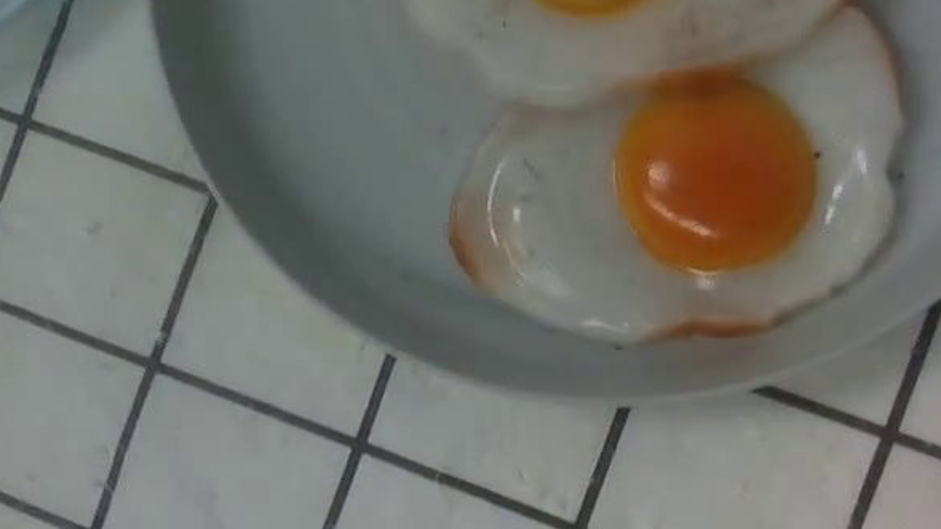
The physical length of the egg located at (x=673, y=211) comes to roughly 8.6 cm.
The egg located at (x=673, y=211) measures 5.2 cm across.
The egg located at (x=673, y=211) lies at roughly 28.4 cm from the camera.
